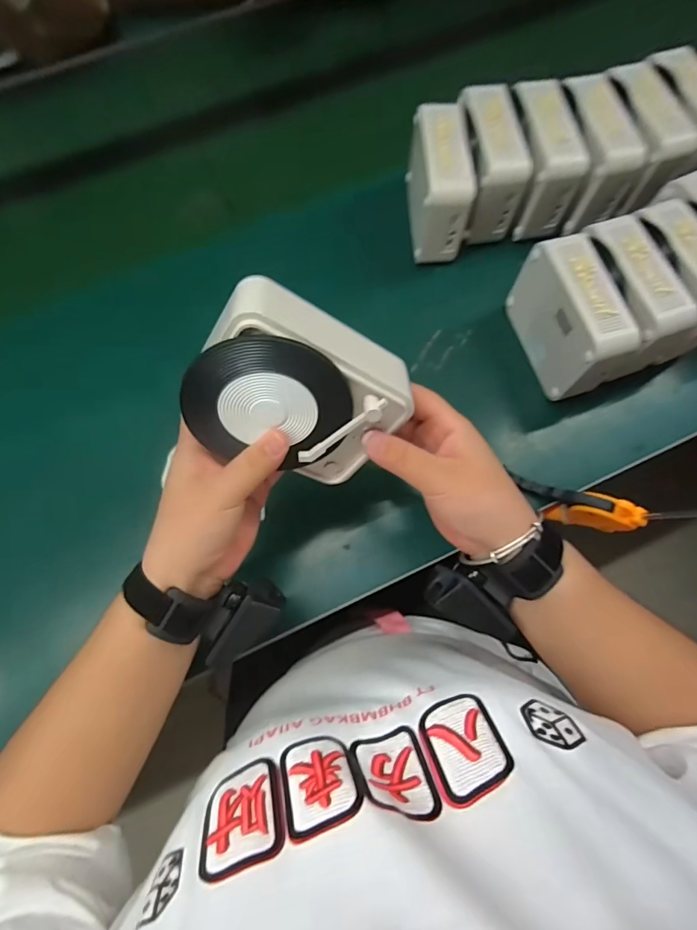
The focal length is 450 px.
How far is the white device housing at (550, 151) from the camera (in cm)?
49.1
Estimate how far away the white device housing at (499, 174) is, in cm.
49.8
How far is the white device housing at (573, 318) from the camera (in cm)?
43.9
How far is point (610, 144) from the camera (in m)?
0.46
